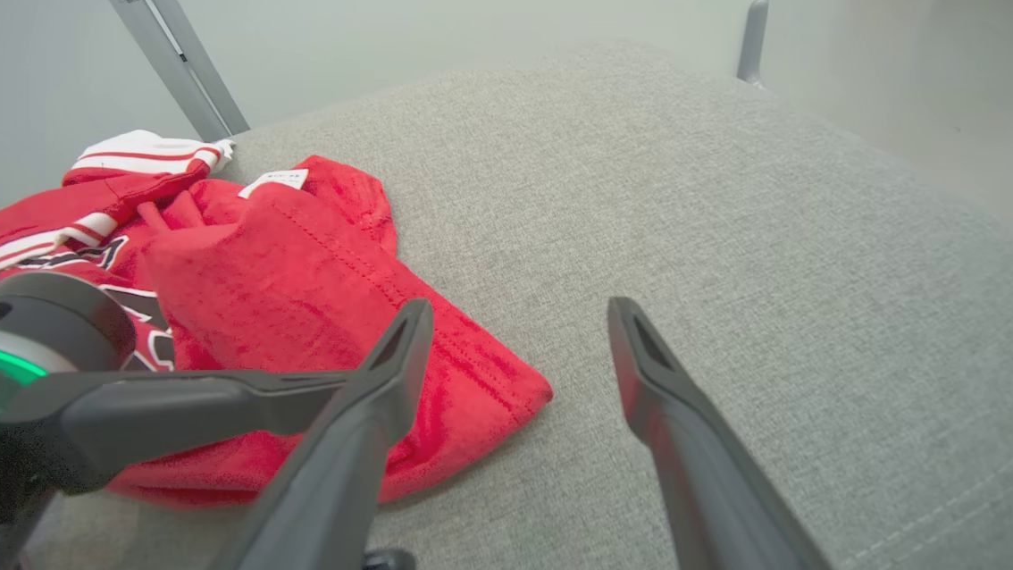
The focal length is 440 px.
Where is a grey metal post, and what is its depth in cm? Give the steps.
Position in the image: (163, 44)
Endpoints: (145, 55), (190, 26)
Size in the image = √((190 - 145)² + (55 - 26)²) = 54 px
Actual size ≈ 7.6 cm
Depth = focal length × actual size / size in the image = 440 × 7.6 / 54 = 61.9 cm
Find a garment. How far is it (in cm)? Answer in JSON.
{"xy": [305, 296], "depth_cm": 15.0}
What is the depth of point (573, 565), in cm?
13.8
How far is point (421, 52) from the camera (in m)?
0.715
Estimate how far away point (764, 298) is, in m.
0.187
